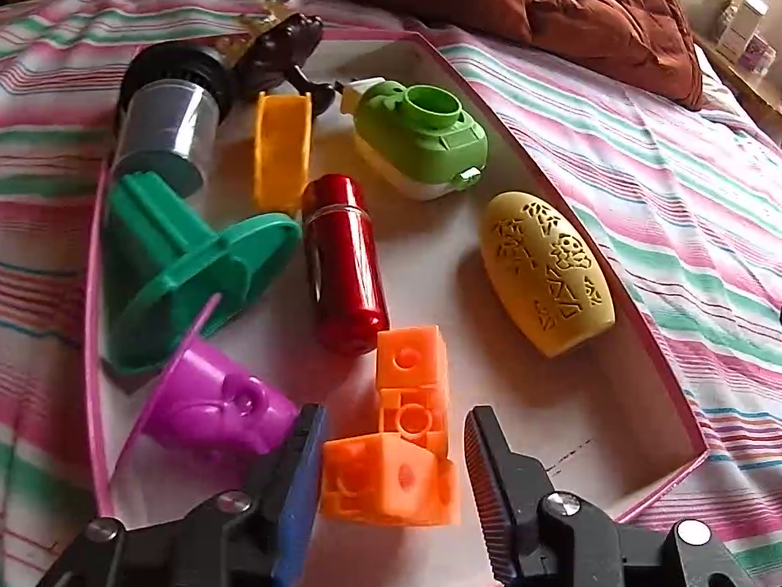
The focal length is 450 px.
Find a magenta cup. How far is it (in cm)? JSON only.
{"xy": [209, 406], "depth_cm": 10.2}
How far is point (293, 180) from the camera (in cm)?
18.1
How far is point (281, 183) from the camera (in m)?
0.18
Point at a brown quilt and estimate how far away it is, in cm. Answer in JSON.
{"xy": [599, 4], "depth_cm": 37.8}
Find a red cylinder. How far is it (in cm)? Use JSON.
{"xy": [339, 232], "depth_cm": 15.9}
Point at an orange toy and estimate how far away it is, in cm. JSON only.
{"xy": [376, 479], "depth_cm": 9.3}
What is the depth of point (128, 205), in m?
0.14
